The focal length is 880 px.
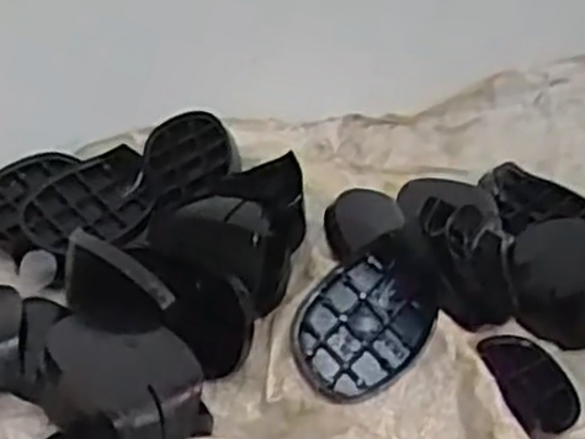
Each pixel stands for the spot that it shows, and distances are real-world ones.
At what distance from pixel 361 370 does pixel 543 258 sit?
9.55 inches

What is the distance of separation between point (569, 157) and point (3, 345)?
68.0 cm

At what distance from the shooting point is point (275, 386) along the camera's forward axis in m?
0.637

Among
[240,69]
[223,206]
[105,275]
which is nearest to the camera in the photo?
[105,275]

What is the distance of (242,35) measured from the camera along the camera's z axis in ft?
3.305

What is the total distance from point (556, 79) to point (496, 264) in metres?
0.320

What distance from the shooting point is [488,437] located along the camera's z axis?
0.596 metres

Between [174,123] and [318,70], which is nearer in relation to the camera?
[174,123]

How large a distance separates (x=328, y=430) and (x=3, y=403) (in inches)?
8.65

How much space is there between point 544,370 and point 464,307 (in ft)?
0.275

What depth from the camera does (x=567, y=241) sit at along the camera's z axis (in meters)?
0.816

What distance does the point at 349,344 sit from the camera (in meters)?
0.656

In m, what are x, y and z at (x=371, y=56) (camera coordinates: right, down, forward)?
(0.099, -0.206, 1.134)

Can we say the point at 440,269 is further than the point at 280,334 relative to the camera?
Yes

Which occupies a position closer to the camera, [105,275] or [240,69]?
[105,275]

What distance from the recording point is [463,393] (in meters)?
0.623

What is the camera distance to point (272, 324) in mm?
671

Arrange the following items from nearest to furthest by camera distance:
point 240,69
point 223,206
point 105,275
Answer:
point 105,275
point 223,206
point 240,69

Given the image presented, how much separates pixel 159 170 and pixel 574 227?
0.386 metres

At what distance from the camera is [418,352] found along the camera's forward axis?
0.649 m

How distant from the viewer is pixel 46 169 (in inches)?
30.81

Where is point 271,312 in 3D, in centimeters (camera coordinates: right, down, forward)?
(-1.7, 7.3, 69.1)

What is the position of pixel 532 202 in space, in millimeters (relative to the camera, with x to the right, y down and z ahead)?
(247, -17, 928)
